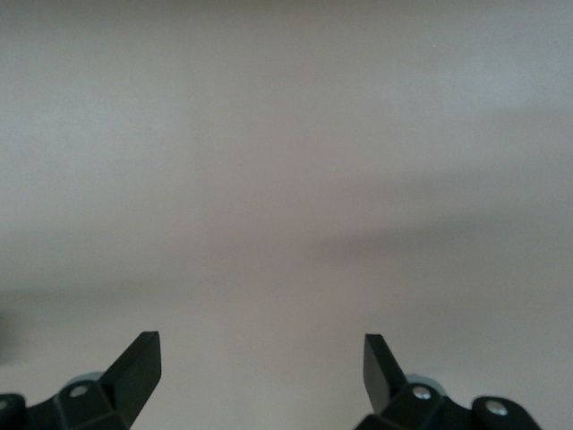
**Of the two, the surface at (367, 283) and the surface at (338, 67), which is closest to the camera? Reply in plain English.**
Going with the surface at (338, 67).

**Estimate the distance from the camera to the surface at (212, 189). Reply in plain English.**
Roughly 50.7 centimetres.

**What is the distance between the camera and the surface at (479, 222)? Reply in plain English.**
54.3 centimetres.

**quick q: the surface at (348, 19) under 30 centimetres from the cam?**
Nope.

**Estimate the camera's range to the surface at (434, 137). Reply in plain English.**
About 51.0 centimetres.

